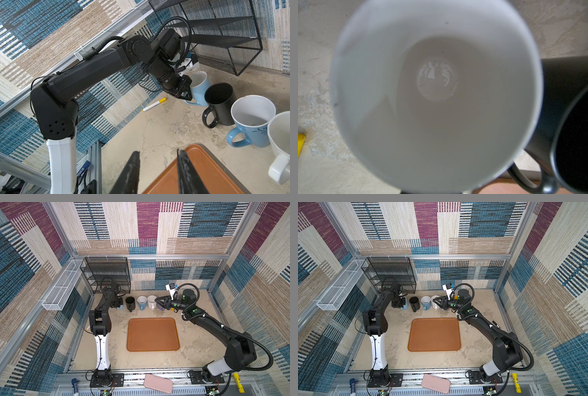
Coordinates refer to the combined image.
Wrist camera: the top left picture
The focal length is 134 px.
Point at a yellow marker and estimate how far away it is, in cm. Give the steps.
Position in the image: (155, 104)
Endpoints: (142, 110), (166, 98)
Apparent span = √((166 − 142)² + (110 − 98)²) = 27 px
Physical span ≈ 13.8 cm
Distance = focal length × physical span ÷ apparent span = 134 × 13.8 ÷ 27 = 68.5 cm
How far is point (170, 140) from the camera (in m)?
0.486
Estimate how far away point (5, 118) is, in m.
0.550
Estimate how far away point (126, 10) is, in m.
0.621
